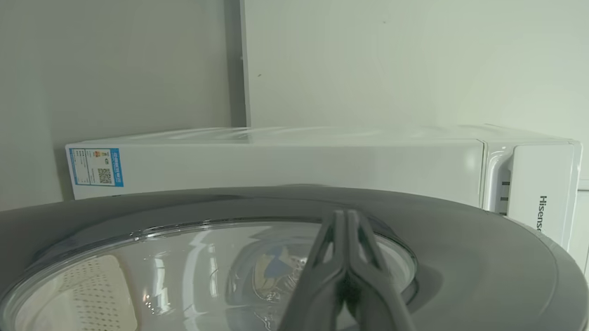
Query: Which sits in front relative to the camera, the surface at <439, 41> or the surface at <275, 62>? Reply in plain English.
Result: The surface at <439, 41> is closer.
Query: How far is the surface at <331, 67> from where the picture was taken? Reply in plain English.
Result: It's about 40.2 inches away.
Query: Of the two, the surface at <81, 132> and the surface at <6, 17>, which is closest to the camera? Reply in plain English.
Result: Going with the surface at <6, 17>.
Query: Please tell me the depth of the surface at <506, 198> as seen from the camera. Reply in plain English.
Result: Its depth is about 16.4 inches.
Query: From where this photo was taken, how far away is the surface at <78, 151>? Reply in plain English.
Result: Somewhere near 24.1 inches.
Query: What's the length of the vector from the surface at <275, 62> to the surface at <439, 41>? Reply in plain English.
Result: They're about 19.1 inches apart.
